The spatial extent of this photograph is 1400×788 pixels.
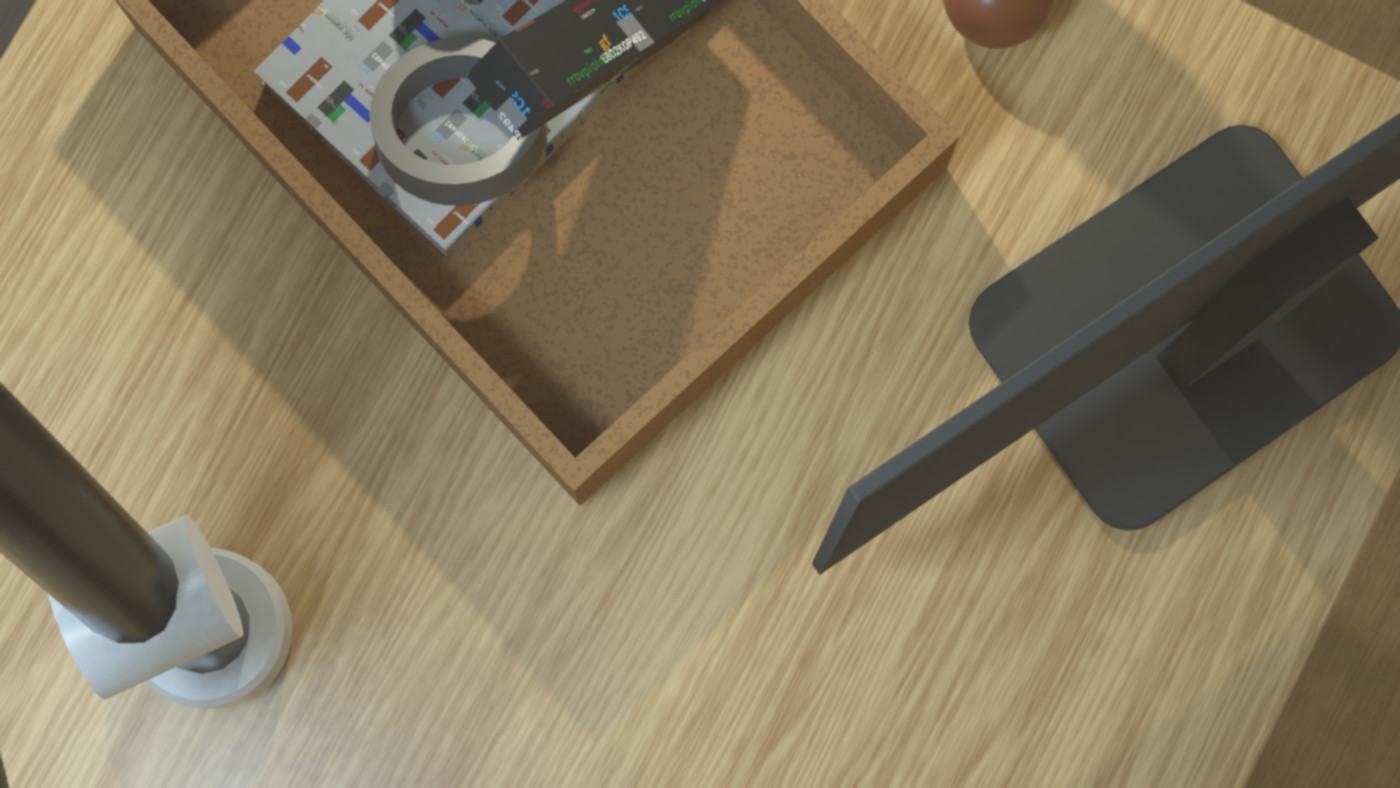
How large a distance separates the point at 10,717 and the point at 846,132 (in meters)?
0.601

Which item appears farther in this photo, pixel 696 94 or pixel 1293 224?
pixel 696 94

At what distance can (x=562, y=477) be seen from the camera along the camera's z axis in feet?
4.566

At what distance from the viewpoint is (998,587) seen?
57.37 inches

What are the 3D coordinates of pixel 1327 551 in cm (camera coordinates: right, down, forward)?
(36.8, 9.2, 146.1)

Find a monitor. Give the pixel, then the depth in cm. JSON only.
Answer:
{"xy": [1188, 377], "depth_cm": 143.3}

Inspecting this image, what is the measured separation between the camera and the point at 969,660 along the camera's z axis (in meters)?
1.450

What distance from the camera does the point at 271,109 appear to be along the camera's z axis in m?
1.500

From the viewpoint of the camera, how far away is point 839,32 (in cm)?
143.4

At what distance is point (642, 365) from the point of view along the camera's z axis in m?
1.475

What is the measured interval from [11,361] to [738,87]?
464 millimetres

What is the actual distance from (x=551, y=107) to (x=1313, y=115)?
0.481 meters

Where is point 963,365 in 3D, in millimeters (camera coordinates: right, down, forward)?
(157, -17, 1479)

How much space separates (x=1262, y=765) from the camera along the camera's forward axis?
7.551ft

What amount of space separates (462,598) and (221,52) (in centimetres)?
36.3

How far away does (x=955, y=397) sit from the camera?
4.841ft

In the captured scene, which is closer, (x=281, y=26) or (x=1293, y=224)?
(x=1293, y=224)

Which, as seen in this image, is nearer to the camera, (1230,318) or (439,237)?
(1230,318)
